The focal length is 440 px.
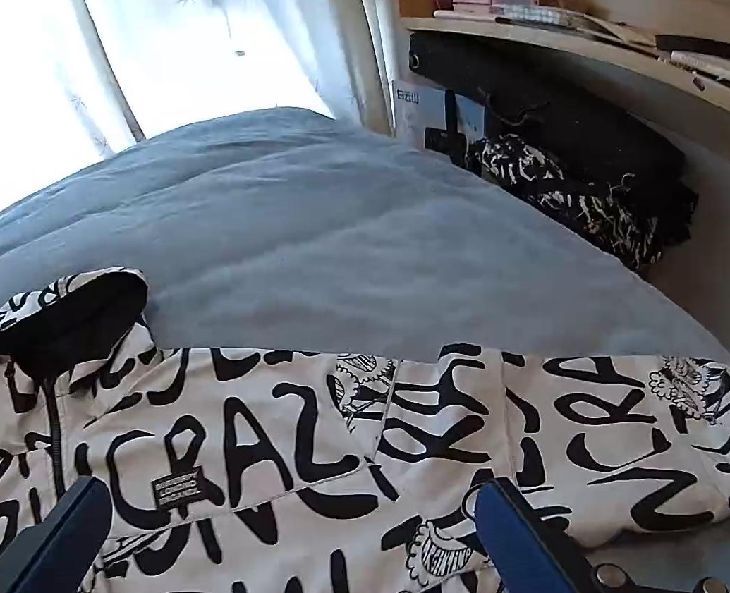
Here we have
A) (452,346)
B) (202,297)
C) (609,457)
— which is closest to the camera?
(609,457)

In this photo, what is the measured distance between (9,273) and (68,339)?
12.93 inches

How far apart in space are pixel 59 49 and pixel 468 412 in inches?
48.19

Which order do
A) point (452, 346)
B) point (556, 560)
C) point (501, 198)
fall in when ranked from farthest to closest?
1. point (501, 198)
2. point (452, 346)
3. point (556, 560)

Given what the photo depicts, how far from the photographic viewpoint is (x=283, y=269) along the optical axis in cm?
52.3

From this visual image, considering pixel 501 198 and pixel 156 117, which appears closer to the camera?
pixel 501 198

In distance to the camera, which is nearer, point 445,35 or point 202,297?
point 202,297

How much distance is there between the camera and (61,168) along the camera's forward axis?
0.978m

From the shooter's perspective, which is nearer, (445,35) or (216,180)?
(216,180)

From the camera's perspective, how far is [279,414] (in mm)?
347

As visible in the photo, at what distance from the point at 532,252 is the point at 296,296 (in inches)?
12.09

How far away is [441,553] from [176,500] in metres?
0.202

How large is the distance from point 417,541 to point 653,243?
89.8 cm

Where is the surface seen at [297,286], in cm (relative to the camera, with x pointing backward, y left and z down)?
(-49.3, 7.6, -1.2)

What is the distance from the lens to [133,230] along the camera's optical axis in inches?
24.63

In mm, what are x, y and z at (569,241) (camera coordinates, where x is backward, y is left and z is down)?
(-559, -288, -84)

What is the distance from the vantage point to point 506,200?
65.1cm

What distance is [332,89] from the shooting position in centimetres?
116.3

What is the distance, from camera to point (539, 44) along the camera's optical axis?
2.405 feet

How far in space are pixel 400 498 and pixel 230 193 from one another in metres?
0.583

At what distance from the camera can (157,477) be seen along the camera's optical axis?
30.0 cm

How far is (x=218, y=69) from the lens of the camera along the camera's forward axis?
107.9 cm

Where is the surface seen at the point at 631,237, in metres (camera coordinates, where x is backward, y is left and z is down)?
(-0.787, -0.566, -0.141)
